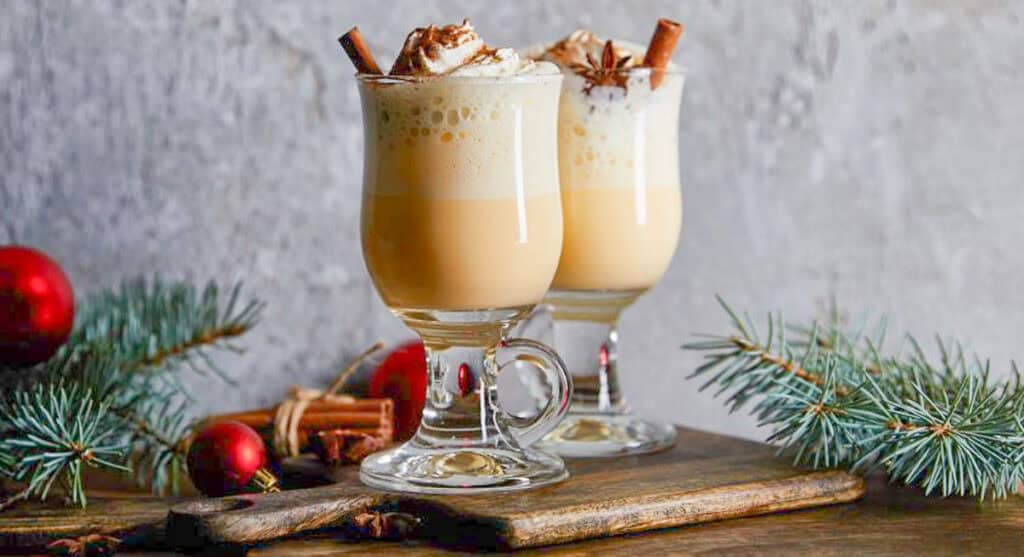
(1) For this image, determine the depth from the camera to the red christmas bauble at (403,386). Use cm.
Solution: 87.9 centimeters.
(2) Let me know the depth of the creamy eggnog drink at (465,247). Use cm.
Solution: 74.0 centimeters.
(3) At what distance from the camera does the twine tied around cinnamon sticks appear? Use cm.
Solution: 86.4 centimeters.
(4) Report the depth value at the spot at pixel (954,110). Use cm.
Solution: 107.0 centimeters.
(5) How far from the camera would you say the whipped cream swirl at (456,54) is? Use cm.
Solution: 73.5 centimeters.
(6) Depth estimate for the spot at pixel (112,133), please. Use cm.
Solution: 92.8 centimeters.
